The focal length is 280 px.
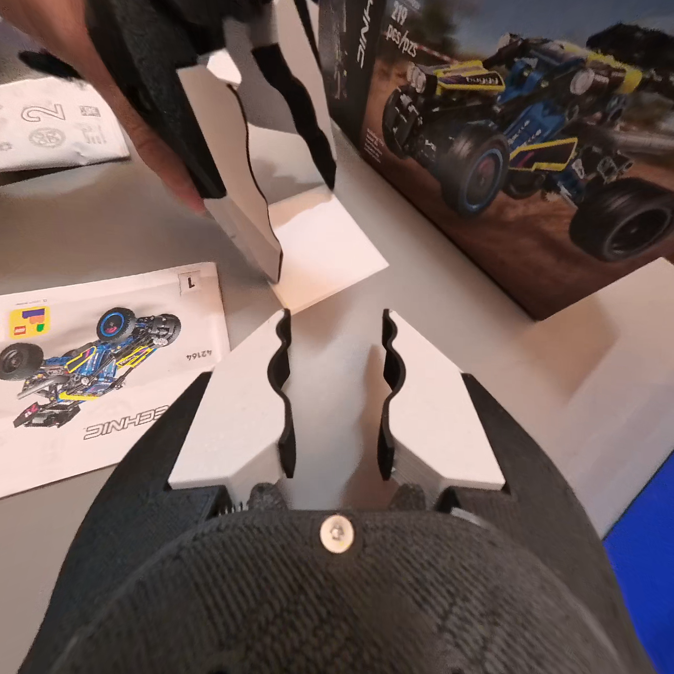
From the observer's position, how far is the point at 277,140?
0.229 meters

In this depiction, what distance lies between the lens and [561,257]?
6.16 inches

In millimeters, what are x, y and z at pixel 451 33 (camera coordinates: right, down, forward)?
(57, -149, 139)

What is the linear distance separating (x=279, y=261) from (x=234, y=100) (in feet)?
0.240

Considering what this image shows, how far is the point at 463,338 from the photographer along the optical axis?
184 millimetres

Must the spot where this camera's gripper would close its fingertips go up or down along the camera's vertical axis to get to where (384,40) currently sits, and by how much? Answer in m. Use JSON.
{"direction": "up", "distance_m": 0.160}

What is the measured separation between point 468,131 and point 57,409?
0.260 meters

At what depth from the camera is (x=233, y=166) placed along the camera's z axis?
4.79 inches

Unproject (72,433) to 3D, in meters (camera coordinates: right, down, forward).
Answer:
(-0.128, 0.047, 0.137)

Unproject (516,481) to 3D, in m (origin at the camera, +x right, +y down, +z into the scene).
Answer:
(0.039, 0.032, 0.062)

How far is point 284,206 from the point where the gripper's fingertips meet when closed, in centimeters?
10.3

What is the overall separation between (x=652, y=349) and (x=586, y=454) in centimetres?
10.2

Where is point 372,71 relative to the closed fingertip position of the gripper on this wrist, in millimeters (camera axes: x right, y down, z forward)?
(23, -158, 31)

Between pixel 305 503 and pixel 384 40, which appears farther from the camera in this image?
pixel 384 40

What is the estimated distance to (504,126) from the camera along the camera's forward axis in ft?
0.469

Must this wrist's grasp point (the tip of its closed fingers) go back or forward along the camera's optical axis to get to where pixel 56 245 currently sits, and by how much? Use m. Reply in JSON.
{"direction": "forward", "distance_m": 0.020}

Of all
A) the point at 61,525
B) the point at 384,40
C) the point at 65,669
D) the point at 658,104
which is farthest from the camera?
the point at 384,40

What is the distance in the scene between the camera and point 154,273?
0.568 feet

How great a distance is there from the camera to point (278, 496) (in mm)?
58

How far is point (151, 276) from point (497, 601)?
204 millimetres

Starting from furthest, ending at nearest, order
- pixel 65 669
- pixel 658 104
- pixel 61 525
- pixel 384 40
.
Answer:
pixel 384 40, pixel 61 525, pixel 658 104, pixel 65 669

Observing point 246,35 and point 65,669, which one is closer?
point 65,669

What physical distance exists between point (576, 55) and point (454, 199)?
0.080 metres

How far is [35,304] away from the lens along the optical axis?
0.157 metres

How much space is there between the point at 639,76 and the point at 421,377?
13.7 centimetres

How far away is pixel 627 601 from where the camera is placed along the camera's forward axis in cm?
11.4
